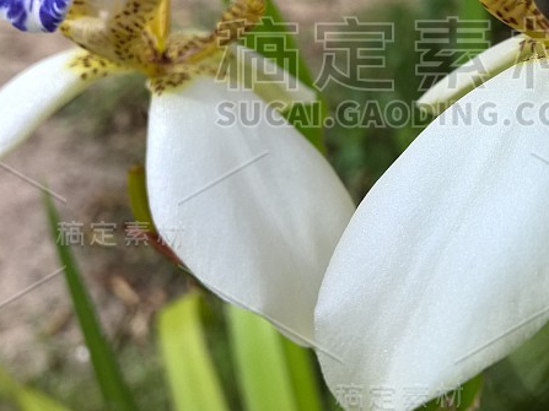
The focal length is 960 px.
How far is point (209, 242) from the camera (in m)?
0.129
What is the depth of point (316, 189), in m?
0.138
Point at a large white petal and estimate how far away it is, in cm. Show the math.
Location: (245, 200)
Endpoints: (178, 87), (311, 342)
Span in pixels = √((311 - 178)² + (342 - 87)²) = 288 px
Physical span ≈ 4.1 cm
Distance = focal length × physical span / span in pixels = 960 × 4.1 / 288 = 13.7 cm
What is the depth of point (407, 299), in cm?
11.4
